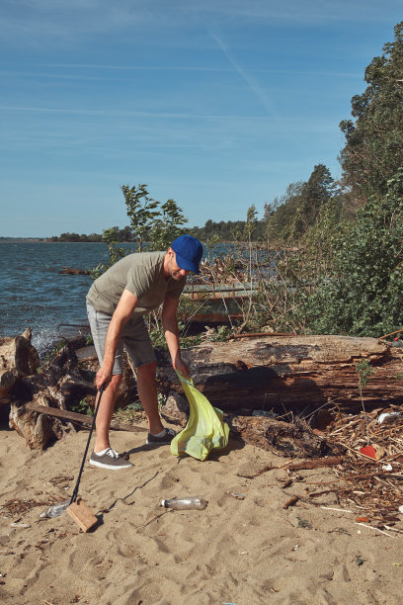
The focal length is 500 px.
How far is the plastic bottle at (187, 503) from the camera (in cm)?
350.4
